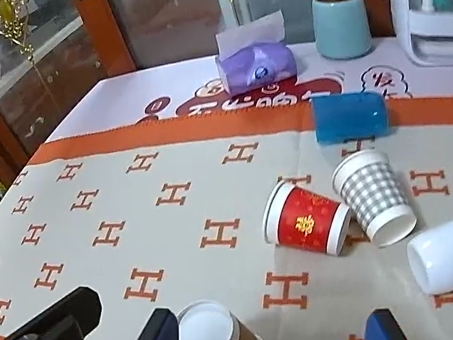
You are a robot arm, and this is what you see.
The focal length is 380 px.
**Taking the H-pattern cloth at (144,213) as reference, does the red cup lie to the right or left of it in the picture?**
right

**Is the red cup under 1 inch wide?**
No.

